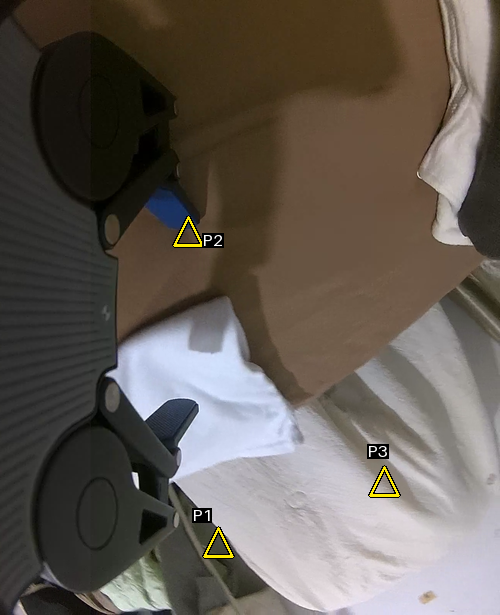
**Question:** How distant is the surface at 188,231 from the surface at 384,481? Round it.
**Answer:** 56 cm.

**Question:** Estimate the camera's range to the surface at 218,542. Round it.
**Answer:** 68 cm.

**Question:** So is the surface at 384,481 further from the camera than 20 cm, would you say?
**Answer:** Yep.

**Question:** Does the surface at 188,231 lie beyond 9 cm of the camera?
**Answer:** Yep.

